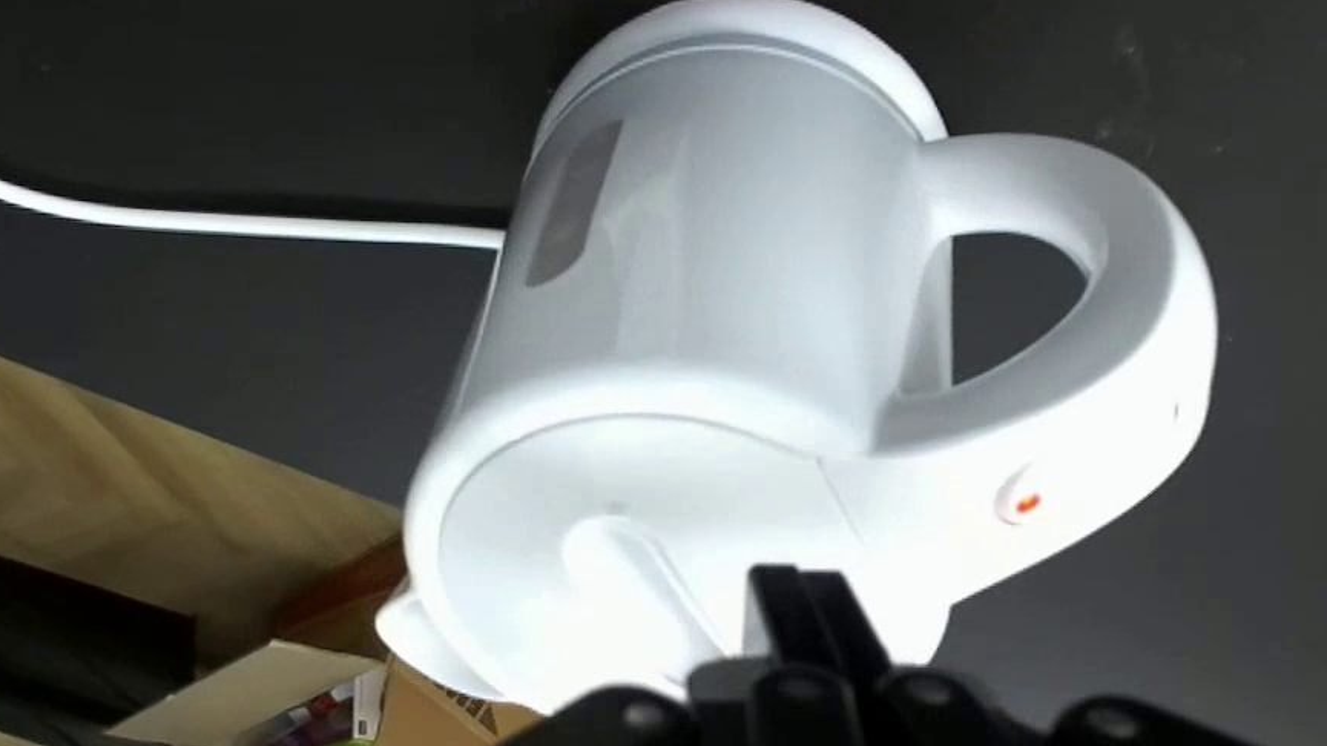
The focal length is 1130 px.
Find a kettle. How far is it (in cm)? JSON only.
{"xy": [706, 422], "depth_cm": 21.8}
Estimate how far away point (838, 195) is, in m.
0.271
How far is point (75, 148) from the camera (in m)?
0.404
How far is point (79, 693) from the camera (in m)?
1.895
